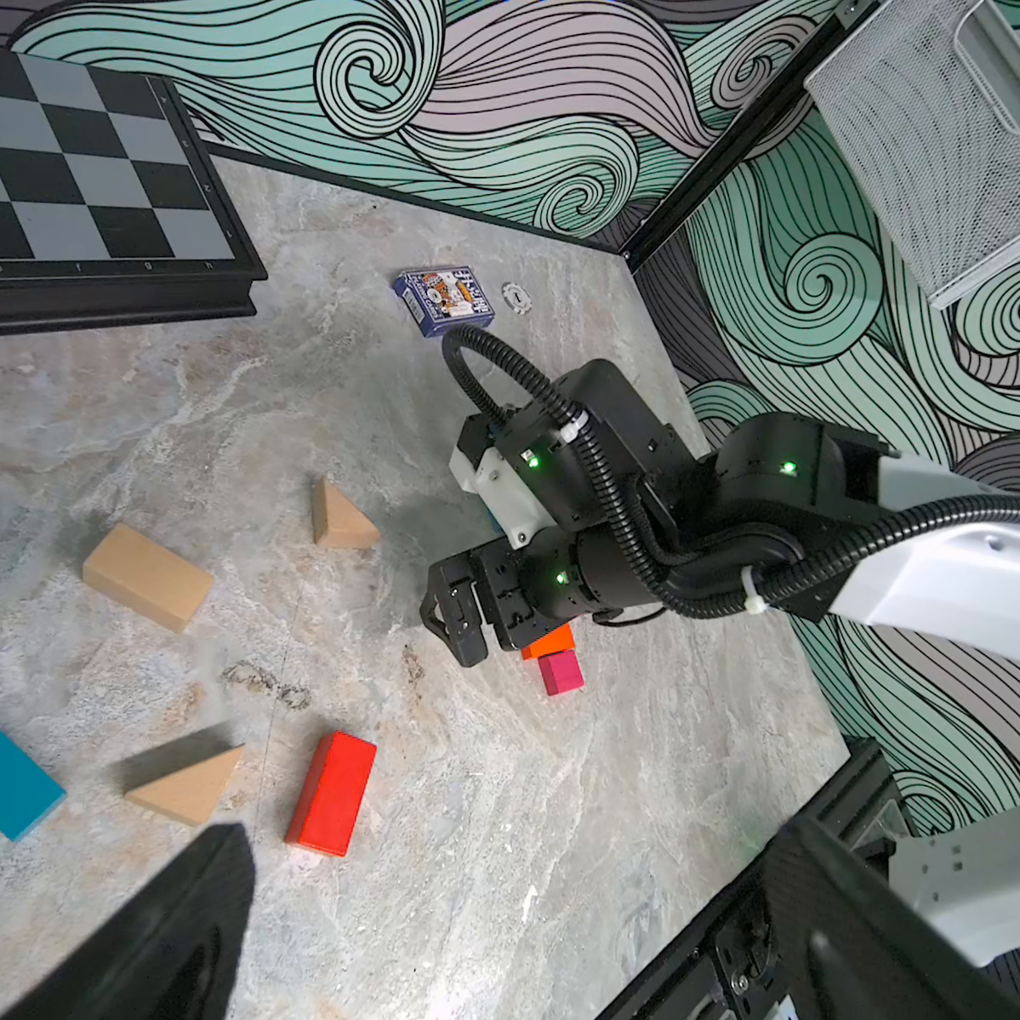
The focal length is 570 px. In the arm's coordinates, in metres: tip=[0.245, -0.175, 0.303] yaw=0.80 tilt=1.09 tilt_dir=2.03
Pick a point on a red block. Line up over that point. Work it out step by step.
Red block: at (339, 774)
Where the gripper would land: (216, 865)
Gap right in the image: about 0.052 m
Gap up in the image: about 0.043 m
Image right, in the arm's axes = (cos(yaw), sin(yaw)) = (cos(0.80), sin(0.80)) = (0.697, 0.717)
Image up, in the arm's axes = (-sin(yaw), cos(yaw)) = (-0.717, 0.697)
Move = gap right * image right + gap up * image up = 0.052 * (0.697, 0.717) + 0.043 * (-0.717, 0.697) = (0.005, 0.067) m
Target = tip + move = (0.245, -0.175) + (0.005, 0.067) = (0.250, -0.108) m
Distance to move = sqrt(0.005^2 + 0.067^2) = 0.067 m
Lined up before the move (within 0.02 m)? 0.067 >= 0.02, so no
